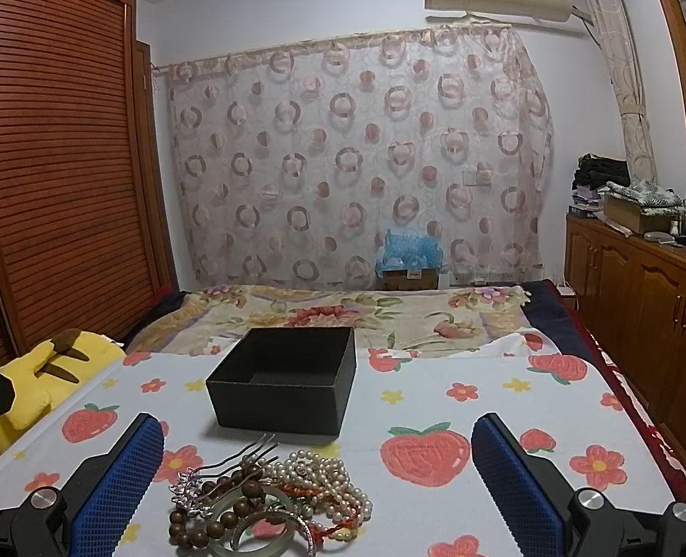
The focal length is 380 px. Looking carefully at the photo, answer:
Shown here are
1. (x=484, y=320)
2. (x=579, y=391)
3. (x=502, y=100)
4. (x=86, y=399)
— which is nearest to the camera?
(x=579, y=391)

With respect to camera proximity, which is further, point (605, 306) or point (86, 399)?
point (605, 306)

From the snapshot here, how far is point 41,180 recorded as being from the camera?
2.667 ft

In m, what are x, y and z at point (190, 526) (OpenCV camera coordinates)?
(-0.116, 0.190, 0.230)

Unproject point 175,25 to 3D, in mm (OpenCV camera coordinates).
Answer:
(-1095, -1779, 2010)

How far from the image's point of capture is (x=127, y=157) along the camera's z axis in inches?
48.41

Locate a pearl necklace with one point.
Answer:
(326,477)

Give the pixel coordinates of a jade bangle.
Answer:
(258, 554)

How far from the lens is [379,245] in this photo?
88.92 inches

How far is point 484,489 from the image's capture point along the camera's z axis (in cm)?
25.1

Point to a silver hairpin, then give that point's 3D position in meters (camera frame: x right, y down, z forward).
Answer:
[221,468], at (-0.107, 0.168, 0.297)

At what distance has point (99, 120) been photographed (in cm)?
105.2

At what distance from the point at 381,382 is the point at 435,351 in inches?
27.33

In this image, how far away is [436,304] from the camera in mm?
1387

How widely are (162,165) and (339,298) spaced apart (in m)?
1.593

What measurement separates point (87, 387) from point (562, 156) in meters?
2.417

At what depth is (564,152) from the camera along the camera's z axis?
1.918 metres

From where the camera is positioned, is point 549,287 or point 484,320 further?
point 549,287

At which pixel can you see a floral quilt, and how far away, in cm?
(338,317), 136.2 cm

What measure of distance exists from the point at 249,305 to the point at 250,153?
113.8cm

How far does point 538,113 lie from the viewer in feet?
6.121
